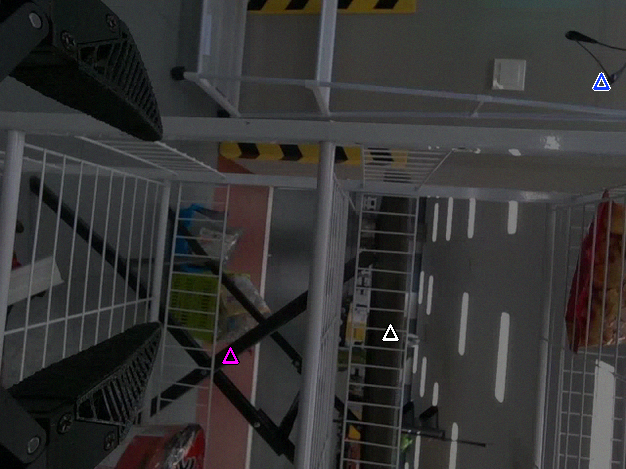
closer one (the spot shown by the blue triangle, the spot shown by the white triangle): the spot shown by the white triangle
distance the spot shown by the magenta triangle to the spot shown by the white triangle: 0.331 m
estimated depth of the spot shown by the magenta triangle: 0.700 m
